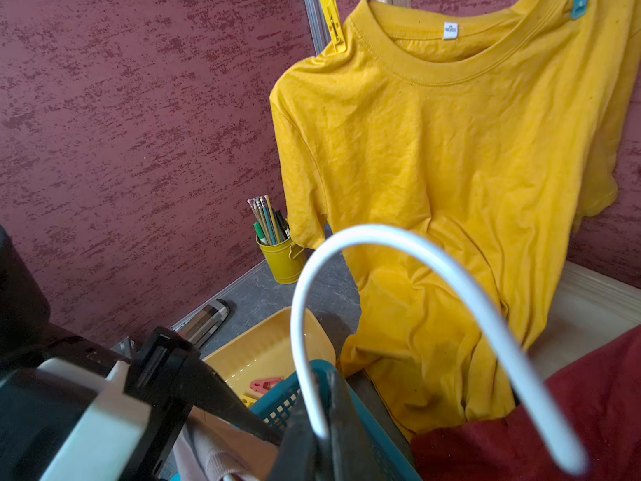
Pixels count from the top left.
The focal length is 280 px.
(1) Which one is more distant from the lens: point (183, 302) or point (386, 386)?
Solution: Point (183, 302)
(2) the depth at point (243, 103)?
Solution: Approximately 63.2 centimeters
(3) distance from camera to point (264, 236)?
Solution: Approximately 63.2 centimeters
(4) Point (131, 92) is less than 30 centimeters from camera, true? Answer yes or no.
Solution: No
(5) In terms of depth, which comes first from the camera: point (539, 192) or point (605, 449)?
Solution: Point (605, 449)
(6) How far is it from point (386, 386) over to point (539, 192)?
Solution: Approximately 33.3 centimeters
